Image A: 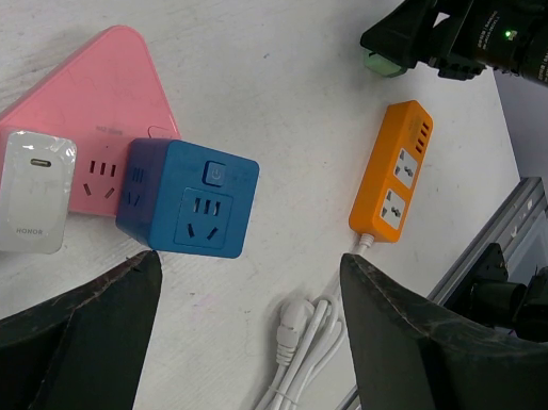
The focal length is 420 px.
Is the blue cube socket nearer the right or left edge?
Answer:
left
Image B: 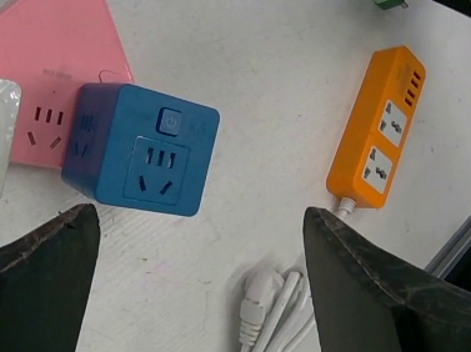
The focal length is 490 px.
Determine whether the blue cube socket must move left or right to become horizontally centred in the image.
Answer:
right
